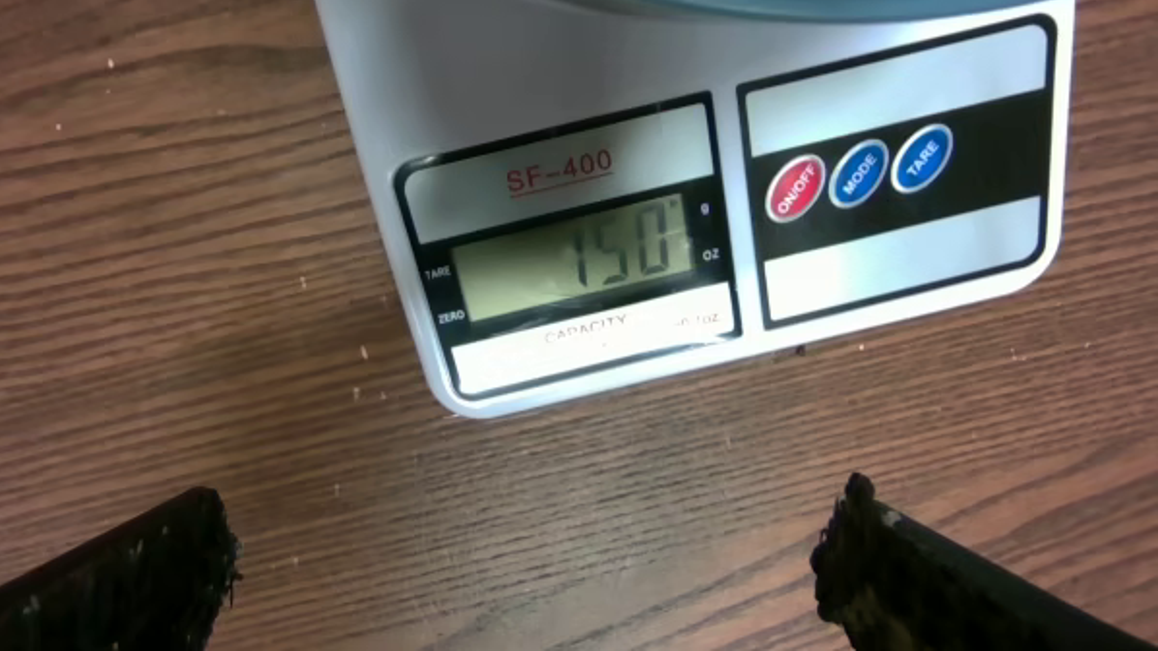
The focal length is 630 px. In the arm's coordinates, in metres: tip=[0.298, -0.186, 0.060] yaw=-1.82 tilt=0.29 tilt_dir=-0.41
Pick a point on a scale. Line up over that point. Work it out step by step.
Scale: pixel (686, 194)
Spot straight below the gripper: (524, 408)
Gap right in the image ≈ 0.033 m
Gap up in the image ≈ 0.051 m
Image right, in the arm's axes = (cos(yaw), sin(yaw)) = (cos(-1.82), sin(-1.82)) = (-0.247, -0.969)
Image up, in the arm's axes = (-sin(yaw), cos(yaw)) = (0.969, -0.247)
Move = gap right × image right + gap up × image up = 0.033 × (-0.247, -0.969) + 0.051 × (0.969, -0.247) = (0.041, -0.045) m
Goal = tip + move = (0.298, -0.186) + (0.041, -0.045) = (0.339, -0.231) m
Distance to move = √(0.041² + (-0.045)²) = 0.061 m
Lined up to begin with (within 0.02 m)? 0.061 ≥ 0.02, so no
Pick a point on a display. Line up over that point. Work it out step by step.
Display: pixel (609, 250)
Spot straight below the gripper: (524, 408)
Gap right in the image ≈ 0.017 m
Gap up in the image ≈ 0.037 m
Image right, in the arm's axes = (cos(yaw), sin(yaw)) = (cos(-1.82), sin(-1.82)) = (-0.247, -0.969)
Image up, in the arm's axes = (-sin(yaw), cos(yaw)) = (0.969, -0.247)
Move = gap right × image right + gap up × image up = 0.017 × (-0.247, -0.969) + 0.037 × (0.969, -0.247) = (0.032, -0.026) m
Goal = tip + move = (0.298, -0.186) + (0.032, -0.026) = (0.330, -0.212) m
Distance to move = √(0.032² + (-0.026)²) = 0.041 m
Lined up to begin with (within 0.02 m)? 0.041 ≥ 0.02, so no
